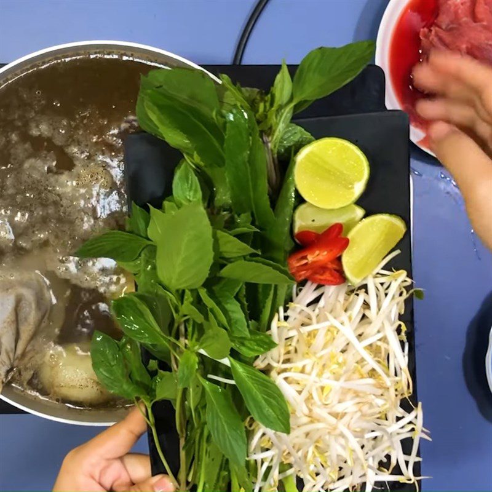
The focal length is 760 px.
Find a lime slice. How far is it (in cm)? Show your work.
Position in the image: (331, 173)
Edge pixels: (294, 174), (368, 171)
Size in pixels = sqrt((368 - 294)^2 + (174 - 171)^2) = 74 px
Real size ≈ 4.9 cm
Depth = focal length * real size / size in pixels = 760 * 4.9 / 74 = 50.3 cm
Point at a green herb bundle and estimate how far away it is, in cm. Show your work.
Position in the image: (214, 260)
Edge pixels: (178, 484), (245, 88)
Size in pixels = sqrt((245 - 178)^2 + (484 - 88)^2) = 402 px
Real size ≈ 23.5 cm
Depth = focal length * real size / size in pixels = 760 * 23.5 / 402 = 44.4 cm
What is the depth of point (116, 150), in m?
0.56
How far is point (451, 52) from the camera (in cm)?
57.4
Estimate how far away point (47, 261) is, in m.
0.56
